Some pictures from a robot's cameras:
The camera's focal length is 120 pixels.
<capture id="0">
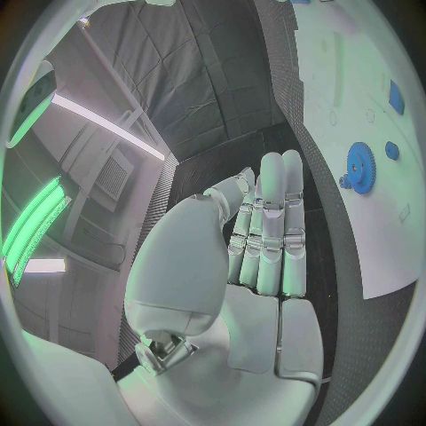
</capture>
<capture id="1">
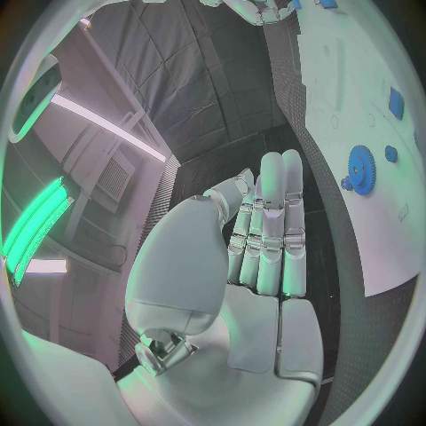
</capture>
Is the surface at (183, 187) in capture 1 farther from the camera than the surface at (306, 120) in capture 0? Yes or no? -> yes
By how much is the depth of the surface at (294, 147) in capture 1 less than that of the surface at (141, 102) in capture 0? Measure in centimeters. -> 11.7 centimeters
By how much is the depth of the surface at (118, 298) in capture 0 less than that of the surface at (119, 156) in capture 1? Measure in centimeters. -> 33.4 centimeters
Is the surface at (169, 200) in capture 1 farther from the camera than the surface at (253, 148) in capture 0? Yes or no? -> yes
